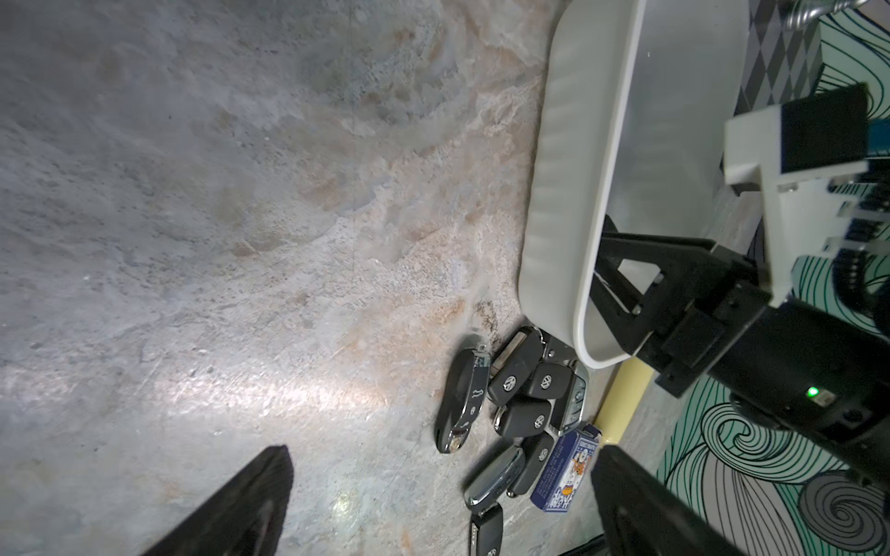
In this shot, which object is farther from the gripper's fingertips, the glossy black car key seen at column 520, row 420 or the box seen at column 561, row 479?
box

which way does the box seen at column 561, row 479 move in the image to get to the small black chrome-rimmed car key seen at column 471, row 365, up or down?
up

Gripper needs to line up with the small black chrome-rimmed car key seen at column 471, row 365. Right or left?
right

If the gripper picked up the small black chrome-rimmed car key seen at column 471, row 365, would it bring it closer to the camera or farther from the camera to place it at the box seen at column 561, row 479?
farther

